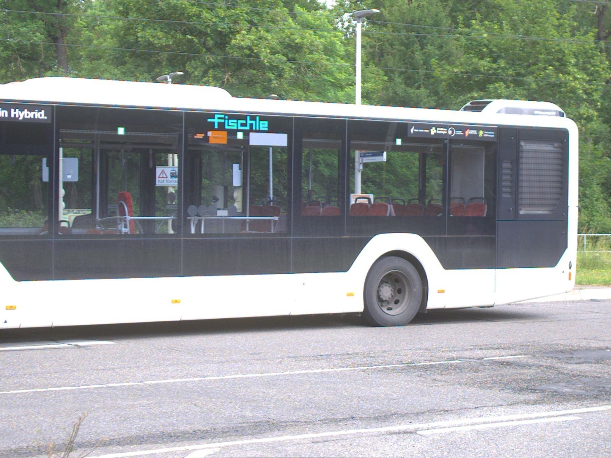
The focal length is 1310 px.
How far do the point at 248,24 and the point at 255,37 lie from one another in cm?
89

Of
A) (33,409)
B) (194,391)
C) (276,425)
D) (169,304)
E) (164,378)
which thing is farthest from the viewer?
(169,304)

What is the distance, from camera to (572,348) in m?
15.0

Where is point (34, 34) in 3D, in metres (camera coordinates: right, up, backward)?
(-13.06, 9.28, -62.89)

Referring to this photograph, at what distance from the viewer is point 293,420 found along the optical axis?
9526mm

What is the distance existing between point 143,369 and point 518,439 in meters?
4.85

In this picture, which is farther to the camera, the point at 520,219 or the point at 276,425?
the point at 520,219

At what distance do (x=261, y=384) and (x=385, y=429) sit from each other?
2642 millimetres

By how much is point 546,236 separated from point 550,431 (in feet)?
30.6

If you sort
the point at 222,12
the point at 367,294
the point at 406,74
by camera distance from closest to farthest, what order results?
1. the point at 367,294
2. the point at 222,12
3. the point at 406,74

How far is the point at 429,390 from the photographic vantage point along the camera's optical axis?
11.3 m

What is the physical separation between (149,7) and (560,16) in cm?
1866

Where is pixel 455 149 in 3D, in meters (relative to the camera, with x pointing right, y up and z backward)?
(2.04, 1.08, -17.74)

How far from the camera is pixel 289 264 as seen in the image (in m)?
16.1

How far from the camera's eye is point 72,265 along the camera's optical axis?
14.6 m

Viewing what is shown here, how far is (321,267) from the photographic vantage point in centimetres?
1637

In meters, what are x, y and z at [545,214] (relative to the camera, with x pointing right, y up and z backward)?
(3.39, 0.20, -18.48)

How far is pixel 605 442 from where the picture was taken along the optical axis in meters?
8.82

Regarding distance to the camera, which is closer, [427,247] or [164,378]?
[164,378]

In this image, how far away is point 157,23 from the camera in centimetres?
4272

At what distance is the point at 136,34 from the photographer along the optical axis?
44168mm

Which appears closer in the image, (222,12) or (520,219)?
(520,219)

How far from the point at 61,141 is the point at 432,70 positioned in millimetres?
53280
